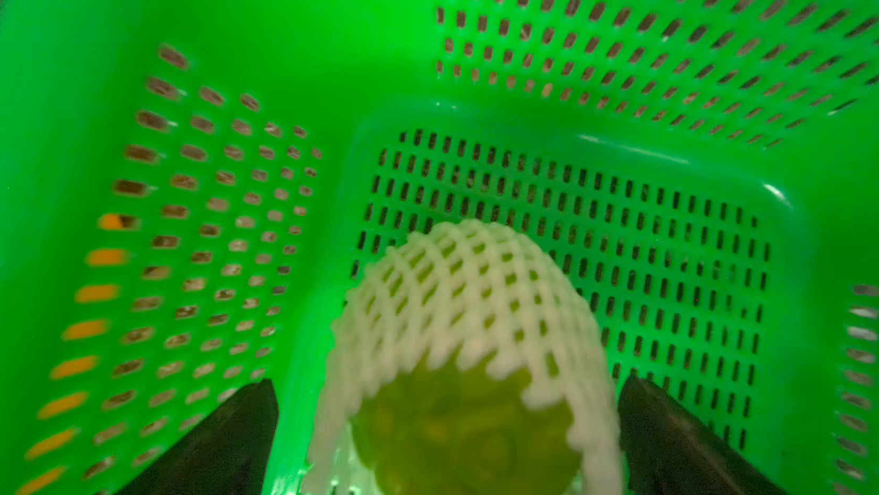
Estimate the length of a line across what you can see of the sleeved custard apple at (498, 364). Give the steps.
True size ~ 6.5 cm
Opposite edges: (327, 364), (606, 364)
Size in pixels = 606 - 327 = 279 px
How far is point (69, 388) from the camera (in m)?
0.073
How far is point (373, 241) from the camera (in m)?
0.148
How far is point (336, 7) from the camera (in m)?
0.104
